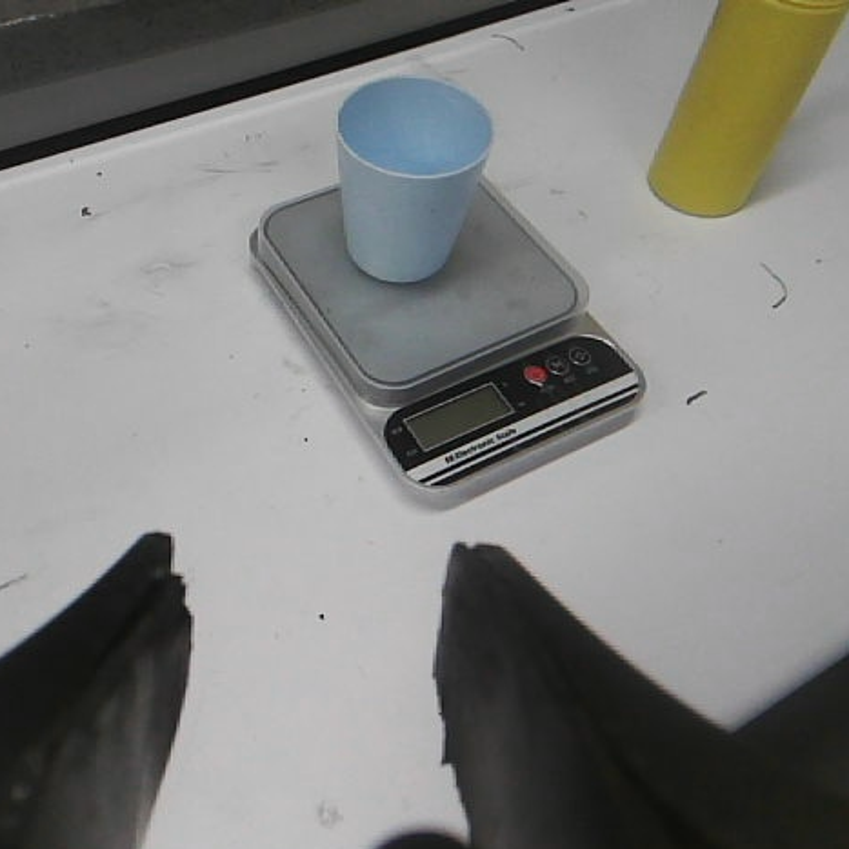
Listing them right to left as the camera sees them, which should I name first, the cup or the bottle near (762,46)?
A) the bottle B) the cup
A
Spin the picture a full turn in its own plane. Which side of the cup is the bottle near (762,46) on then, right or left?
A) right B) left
A
